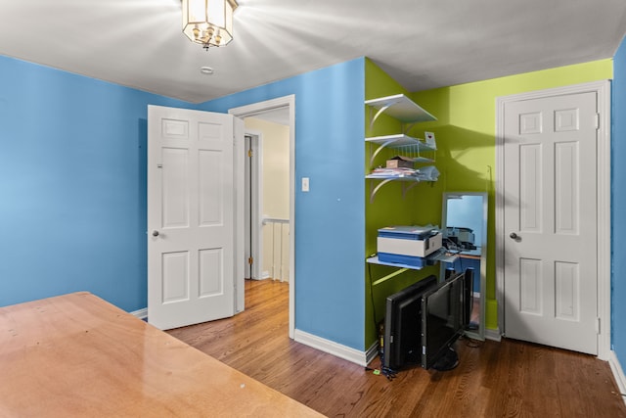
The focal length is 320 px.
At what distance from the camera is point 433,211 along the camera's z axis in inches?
126

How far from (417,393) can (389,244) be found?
3.22 feet

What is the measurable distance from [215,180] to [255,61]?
4.12 feet

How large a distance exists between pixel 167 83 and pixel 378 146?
6.67ft

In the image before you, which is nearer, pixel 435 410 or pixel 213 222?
pixel 435 410

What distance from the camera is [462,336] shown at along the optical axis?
2871mm

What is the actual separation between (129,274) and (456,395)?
2.98m

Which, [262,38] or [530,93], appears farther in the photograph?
[530,93]

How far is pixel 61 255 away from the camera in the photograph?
2.73 meters

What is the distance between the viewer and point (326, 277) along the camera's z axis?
2.66 meters

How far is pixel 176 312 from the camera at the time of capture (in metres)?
3.05

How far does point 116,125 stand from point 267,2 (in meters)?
2.09

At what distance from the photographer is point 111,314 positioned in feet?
4.24

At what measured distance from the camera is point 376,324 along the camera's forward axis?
8.52ft

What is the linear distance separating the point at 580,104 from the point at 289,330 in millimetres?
3068

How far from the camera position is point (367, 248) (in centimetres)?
248

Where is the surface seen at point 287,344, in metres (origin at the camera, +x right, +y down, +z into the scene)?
(-0.22, 1.15, 2.76)

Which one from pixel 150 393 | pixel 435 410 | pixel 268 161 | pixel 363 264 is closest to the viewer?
pixel 150 393

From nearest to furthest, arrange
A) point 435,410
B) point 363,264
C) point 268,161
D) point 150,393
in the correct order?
point 150,393
point 435,410
point 363,264
point 268,161

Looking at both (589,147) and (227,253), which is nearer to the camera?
(589,147)

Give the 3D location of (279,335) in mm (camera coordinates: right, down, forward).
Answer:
(-305, 1142, 2918)

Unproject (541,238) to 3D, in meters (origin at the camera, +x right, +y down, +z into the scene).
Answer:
(1.93, 0.25, 2.72)

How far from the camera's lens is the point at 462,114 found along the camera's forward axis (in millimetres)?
3031
